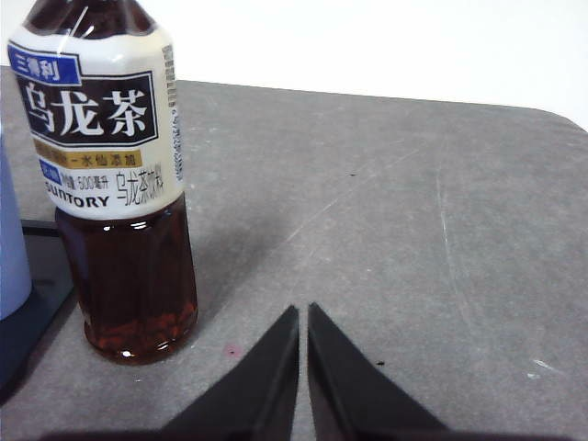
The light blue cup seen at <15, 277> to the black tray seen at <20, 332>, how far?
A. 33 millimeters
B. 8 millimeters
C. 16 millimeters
A. 33 millimeters
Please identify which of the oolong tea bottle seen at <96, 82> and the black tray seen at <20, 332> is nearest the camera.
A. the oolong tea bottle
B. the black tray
A. the oolong tea bottle
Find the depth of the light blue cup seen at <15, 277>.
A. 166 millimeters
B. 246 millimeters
B. 246 millimeters
